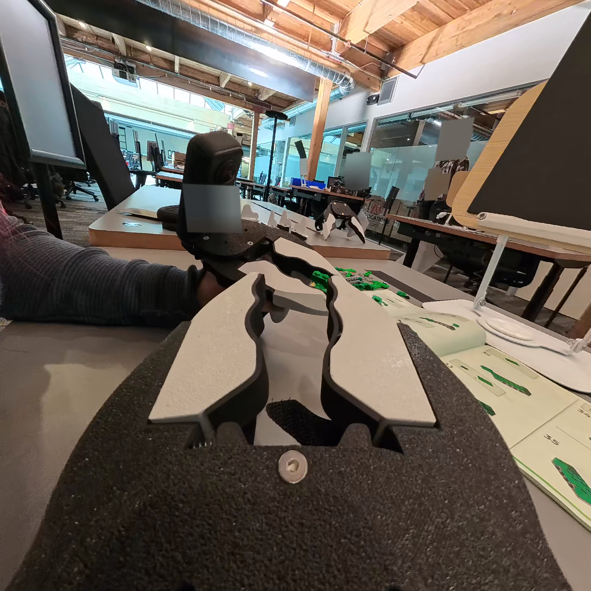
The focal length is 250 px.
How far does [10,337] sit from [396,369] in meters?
0.318

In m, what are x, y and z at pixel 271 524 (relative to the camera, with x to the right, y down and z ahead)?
(-0.004, 0.039, 0.042)

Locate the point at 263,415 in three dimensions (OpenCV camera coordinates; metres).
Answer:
(-0.024, 0.091, 0.190)

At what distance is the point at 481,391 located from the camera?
0.255 meters

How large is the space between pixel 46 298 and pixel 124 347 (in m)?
0.090

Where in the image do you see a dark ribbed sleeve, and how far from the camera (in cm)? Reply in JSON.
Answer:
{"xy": [96, 287], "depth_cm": 24.4}

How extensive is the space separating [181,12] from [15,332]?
508.1 cm

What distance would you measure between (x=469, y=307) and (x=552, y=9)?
4666 mm

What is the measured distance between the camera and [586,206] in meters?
0.311

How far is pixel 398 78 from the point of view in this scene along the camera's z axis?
15.366 ft

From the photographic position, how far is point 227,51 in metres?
4.050

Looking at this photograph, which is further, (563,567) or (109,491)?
(563,567)

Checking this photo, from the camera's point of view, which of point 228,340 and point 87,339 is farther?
point 87,339

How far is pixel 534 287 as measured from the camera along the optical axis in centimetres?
310.0

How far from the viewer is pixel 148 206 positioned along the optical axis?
764 mm

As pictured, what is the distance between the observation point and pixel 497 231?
1.283ft

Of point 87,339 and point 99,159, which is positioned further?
point 99,159

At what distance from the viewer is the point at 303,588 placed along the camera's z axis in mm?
36
